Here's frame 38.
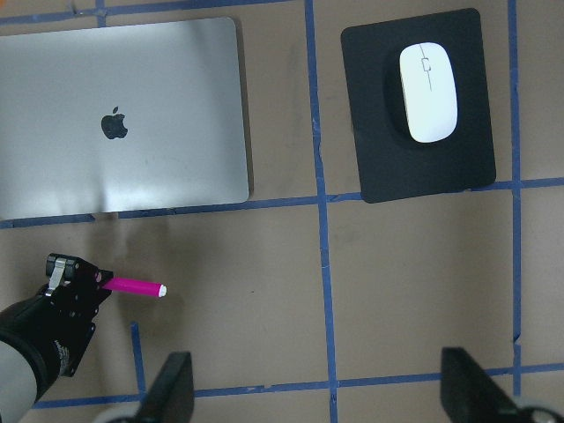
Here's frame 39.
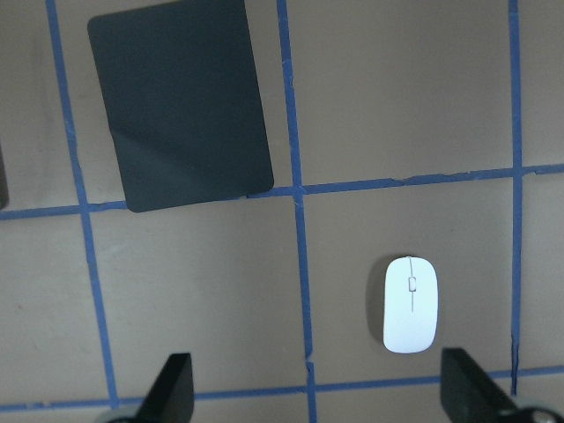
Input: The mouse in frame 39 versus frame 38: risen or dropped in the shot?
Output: dropped
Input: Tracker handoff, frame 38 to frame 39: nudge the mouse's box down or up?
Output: down
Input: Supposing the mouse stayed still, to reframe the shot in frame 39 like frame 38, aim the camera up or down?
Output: down
